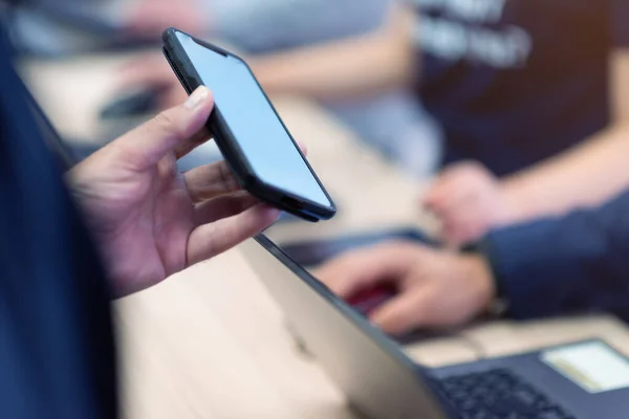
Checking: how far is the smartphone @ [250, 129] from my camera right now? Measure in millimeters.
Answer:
698 millimeters or so.
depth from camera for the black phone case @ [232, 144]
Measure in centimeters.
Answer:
Looks like 67.7 centimeters.
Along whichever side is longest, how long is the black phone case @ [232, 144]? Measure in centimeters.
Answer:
Roughly 13.7 centimeters at its longest.
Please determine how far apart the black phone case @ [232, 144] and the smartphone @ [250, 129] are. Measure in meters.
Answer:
Straight line: 0.025 meters.
